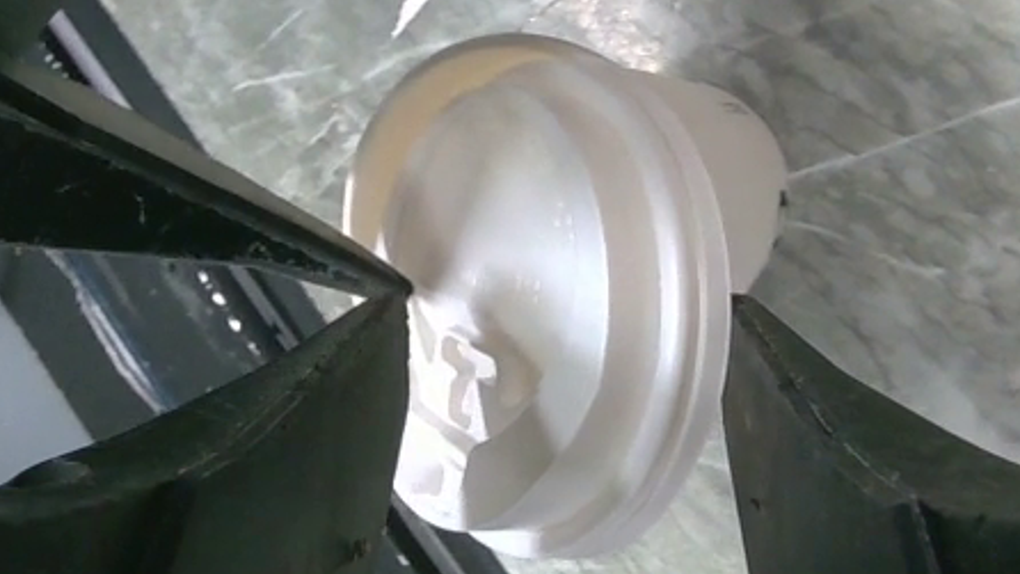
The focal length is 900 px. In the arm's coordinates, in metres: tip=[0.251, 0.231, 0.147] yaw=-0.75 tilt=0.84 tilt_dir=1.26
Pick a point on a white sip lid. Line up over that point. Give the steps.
White sip lid: pixel (572, 206)
Where the gripper would land: (561, 312)
Offset right in the picture ≈ 0.005 m
Offset up in the picture ≈ 0.018 m
Picture right, in the arm's axes = (cos(yaw), sin(yaw)) = (cos(-0.75), sin(-0.75)) = (0.732, -0.682)
Picture up, in the arm's axes = (-sin(yaw), cos(yaw)) = (0.682, 0.732)
Move = offset right × picture right + offset up × picture up = 0.005 × (0.732, -0.682) + 0.018 × (0.682, 0.732) = (0.016, 0.010) m
New position = tip + move = (0.251, 0.231) + (0.016, 0.010) = (0.267, 0.241) m
Distance to move = √(0.016² + 0.010²) = 0.019 m
Lined up to begin with (within 0.02 m)? 0.019 < 0.02, so yes
